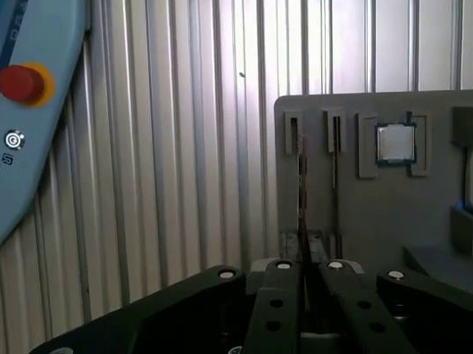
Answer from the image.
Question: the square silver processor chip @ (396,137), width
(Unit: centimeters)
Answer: 3.3 cm

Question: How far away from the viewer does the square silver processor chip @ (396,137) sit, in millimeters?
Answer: 305 mm

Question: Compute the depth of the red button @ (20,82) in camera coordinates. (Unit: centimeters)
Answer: 27.1 cm

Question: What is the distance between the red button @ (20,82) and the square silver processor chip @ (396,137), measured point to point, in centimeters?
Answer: 30.8 cm

